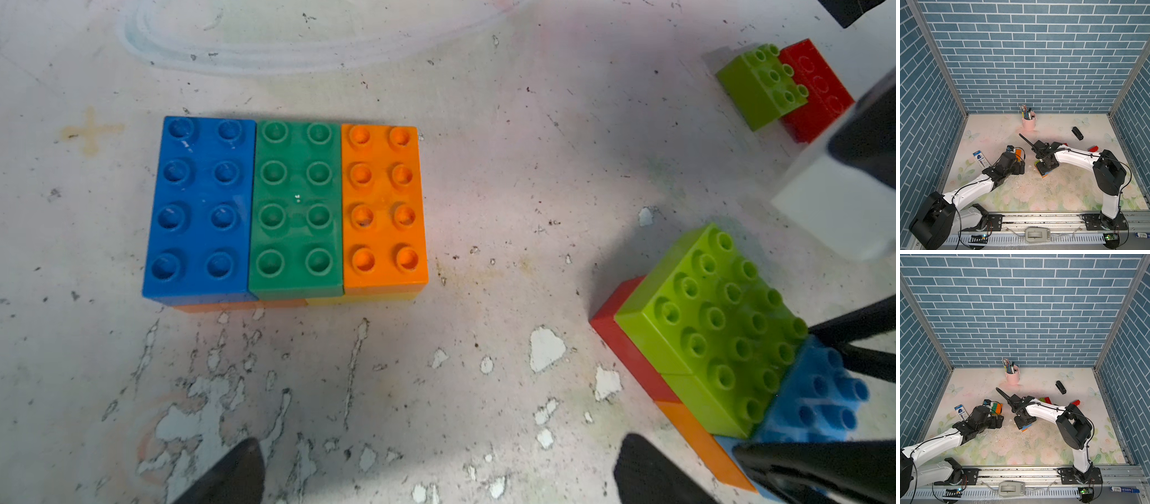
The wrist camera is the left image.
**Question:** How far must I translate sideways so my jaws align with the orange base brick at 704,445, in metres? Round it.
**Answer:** right by 0.12 metres

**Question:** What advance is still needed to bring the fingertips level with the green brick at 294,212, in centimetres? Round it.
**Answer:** around 6 centimetres

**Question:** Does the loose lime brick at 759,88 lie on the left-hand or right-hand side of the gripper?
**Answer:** right

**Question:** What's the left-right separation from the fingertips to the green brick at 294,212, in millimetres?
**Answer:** left by 55 millimetres

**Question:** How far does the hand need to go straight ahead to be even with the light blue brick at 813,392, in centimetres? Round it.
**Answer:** around 4 centimetres

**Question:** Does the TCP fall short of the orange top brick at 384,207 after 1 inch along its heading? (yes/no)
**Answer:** yes

